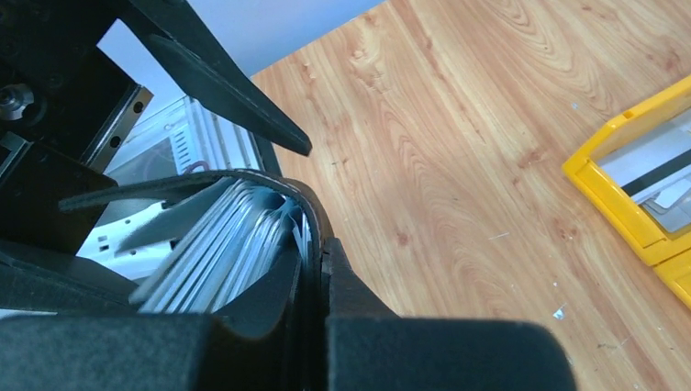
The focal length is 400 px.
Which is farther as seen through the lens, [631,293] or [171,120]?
[171,120]

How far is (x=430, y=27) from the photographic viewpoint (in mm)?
549

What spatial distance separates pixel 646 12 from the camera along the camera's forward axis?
463 mm

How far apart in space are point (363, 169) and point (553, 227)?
0.225m

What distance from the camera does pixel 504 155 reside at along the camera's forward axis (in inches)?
18.10

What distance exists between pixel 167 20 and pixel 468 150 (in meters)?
0.395

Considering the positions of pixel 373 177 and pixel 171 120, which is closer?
pixel 373 177

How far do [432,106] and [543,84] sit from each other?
13.0cm

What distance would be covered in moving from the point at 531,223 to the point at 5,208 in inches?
17.07

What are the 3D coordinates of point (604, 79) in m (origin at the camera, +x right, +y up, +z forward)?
(0.293, 0.132, 0.453)

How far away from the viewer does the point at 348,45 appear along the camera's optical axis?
58.4 cm

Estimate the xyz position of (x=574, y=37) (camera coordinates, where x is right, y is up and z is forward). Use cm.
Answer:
(27.6, 19.1, 48.0)

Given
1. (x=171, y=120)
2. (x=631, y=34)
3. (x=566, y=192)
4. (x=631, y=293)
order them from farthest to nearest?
(x=171, y=120)
(x=631, y=34)
(x=566, y=192)
(x=631, y=293)

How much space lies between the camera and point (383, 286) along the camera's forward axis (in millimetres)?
453

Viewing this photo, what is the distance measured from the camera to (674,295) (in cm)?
36.9

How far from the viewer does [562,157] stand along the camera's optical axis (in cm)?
43.9

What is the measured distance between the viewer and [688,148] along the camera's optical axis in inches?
15.37

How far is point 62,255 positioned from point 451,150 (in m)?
0.416

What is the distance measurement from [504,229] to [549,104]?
0.160 m

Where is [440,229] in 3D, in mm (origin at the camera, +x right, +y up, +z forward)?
(109, -38, 455)

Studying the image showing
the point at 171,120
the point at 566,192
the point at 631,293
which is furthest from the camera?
the point at 171,120

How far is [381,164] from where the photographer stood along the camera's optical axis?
504 mm
